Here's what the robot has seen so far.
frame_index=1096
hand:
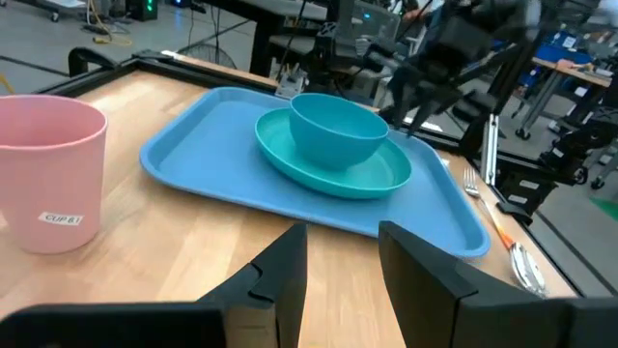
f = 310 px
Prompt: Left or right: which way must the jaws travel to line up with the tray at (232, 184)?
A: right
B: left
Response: B

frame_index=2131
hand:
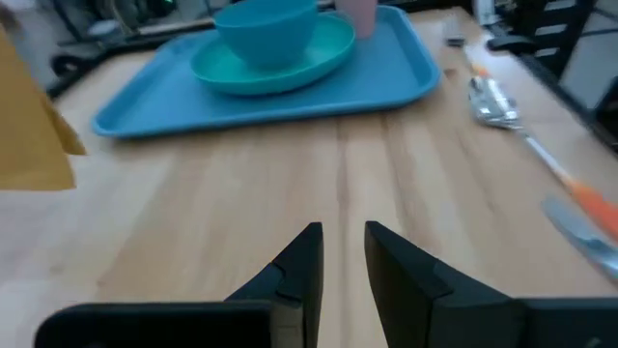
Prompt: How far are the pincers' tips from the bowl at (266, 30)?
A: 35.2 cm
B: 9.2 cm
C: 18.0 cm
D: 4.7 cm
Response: A

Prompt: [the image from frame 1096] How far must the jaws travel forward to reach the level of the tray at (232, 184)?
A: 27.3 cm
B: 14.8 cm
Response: A

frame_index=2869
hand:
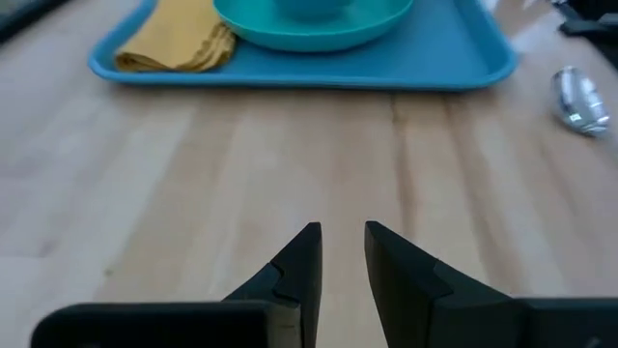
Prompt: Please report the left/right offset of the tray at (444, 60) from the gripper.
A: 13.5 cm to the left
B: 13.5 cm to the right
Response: B

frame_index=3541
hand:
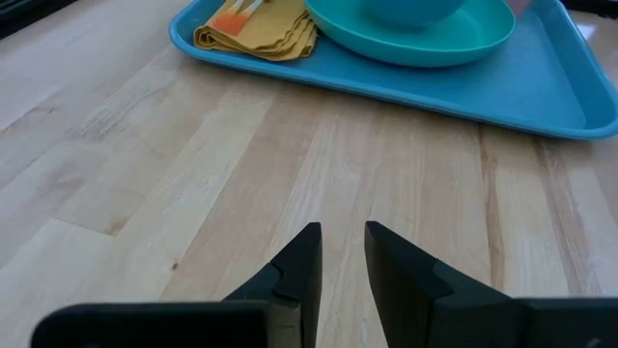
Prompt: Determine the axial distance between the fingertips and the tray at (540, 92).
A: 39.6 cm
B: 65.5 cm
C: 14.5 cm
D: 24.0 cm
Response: D

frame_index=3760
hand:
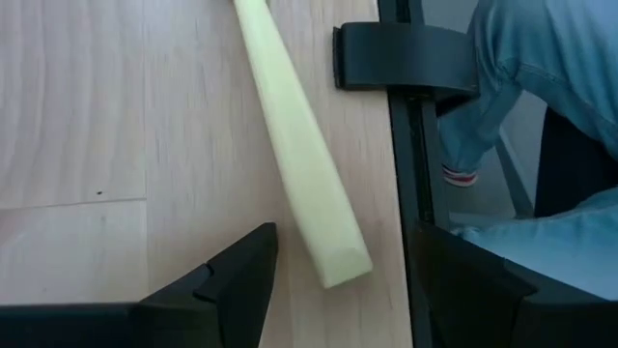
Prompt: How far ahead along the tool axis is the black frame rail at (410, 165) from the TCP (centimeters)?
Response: 2.1 cm.

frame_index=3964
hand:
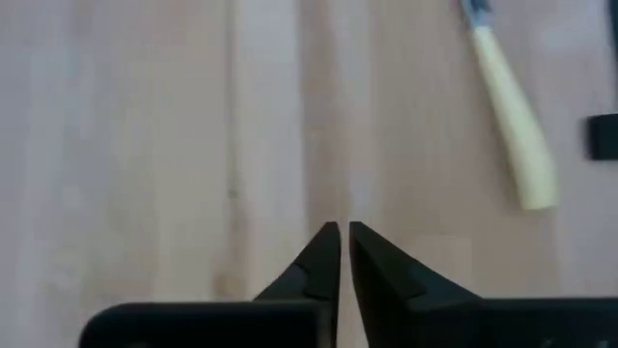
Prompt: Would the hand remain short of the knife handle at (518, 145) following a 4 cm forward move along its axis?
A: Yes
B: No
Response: A

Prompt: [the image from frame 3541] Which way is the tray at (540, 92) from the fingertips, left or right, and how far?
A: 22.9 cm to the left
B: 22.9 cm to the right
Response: B

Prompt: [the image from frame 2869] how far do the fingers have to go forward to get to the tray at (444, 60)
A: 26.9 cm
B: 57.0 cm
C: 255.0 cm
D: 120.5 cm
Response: A

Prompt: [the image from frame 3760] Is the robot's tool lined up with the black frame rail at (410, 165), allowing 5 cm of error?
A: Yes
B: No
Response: A

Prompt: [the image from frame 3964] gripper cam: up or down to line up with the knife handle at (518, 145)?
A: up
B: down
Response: A

